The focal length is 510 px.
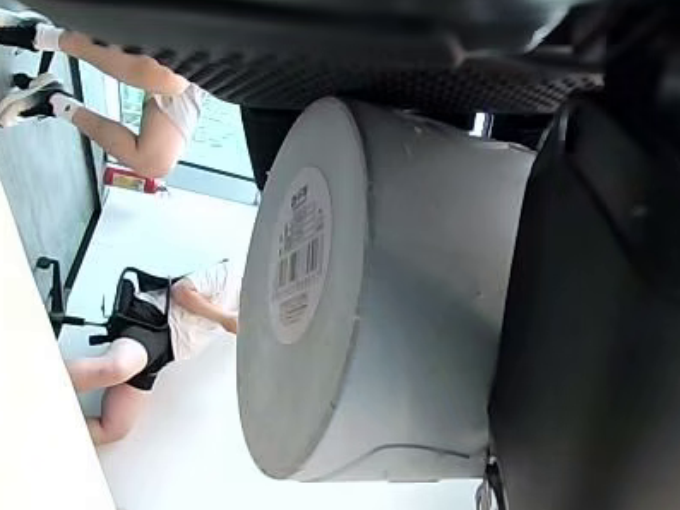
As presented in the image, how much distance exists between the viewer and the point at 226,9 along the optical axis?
0.171 ft

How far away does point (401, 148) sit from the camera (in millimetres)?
75

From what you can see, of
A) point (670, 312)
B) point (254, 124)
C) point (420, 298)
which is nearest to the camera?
point (670, 312)

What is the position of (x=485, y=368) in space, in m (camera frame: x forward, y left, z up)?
(0.072, -0.021, -0.017)

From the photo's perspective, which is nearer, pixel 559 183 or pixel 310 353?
pixel 559 183

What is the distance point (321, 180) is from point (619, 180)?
47mm

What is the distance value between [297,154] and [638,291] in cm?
6.2

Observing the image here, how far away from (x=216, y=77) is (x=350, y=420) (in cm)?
5.7

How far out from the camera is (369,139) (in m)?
0.07

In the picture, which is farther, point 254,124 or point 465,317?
point 254,124

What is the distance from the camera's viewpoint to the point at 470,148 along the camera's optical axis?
8.0 cm

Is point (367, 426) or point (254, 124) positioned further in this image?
point (254, 124)

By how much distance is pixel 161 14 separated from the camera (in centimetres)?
5.5

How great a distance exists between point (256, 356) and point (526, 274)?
0.06 m

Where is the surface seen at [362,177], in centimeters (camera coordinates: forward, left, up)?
(7.1, -0.3, 1.1)

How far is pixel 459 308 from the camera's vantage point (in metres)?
0.07

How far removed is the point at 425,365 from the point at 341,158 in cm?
3.3

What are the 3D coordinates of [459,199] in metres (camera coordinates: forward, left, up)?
(0.074, -0.018, 0.008)

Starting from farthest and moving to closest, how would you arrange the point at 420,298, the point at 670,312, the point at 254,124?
the point at 254,124 → the point at 420,298 → the point at 670,312

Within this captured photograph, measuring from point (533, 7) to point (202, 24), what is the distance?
0.03m

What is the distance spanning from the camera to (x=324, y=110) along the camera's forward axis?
0.276 feet

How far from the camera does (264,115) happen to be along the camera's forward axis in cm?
10.8

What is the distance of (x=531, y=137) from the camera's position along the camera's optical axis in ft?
0.34
